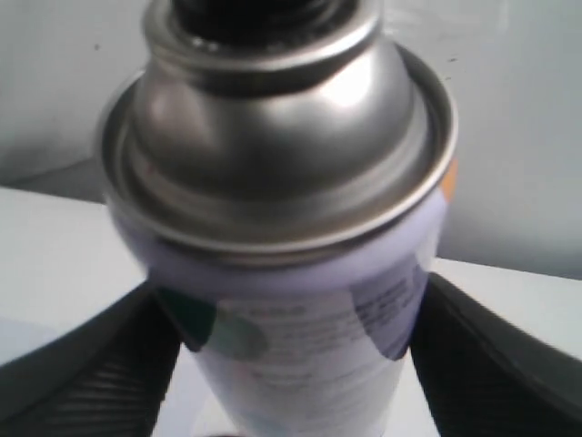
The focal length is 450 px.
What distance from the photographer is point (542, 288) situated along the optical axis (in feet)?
1.619

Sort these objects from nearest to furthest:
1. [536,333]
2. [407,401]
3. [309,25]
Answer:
1. [309,25]
2. [407,401]
3. [536,333]

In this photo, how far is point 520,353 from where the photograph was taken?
7.6 centimetres

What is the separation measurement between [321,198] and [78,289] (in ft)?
1.713

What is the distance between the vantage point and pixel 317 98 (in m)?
0.061

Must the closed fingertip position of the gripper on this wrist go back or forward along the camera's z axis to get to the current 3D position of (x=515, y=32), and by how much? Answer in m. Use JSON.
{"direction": "forward", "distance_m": 0.303}

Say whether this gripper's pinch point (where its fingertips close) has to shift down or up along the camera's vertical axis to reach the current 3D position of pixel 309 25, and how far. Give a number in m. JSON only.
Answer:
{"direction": "up", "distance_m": 0.056}

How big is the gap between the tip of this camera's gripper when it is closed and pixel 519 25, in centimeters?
41.5

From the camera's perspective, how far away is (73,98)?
0.598 m

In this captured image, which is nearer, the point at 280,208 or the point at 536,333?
the point at 280,208

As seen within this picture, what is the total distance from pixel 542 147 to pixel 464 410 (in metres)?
0.476

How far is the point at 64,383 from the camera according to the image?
0.064 m

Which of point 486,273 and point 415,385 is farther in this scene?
point 486,273

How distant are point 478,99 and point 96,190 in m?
0.577

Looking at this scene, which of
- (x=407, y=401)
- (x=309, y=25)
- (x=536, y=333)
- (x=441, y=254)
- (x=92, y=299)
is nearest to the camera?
(x=309, y=25)

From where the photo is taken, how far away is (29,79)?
59.3 cm

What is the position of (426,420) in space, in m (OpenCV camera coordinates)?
(0.119, 0.192, 0.395)

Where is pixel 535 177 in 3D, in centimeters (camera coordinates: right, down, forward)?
(27.7, -2.6, 51.0)

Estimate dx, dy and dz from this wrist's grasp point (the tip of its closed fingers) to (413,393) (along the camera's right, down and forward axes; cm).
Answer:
(11.1, 14.3, 29.2)

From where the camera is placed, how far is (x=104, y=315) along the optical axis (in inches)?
3.57

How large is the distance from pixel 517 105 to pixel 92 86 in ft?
1.643

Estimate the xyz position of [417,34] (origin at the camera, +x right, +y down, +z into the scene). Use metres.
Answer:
(0.127, -0.166, 0.450)

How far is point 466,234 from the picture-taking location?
0.591 meters

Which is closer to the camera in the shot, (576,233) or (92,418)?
(92,418)

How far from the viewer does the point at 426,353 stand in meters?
0.104

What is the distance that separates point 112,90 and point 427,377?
562 millimetres

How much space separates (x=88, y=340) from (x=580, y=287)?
546 mm
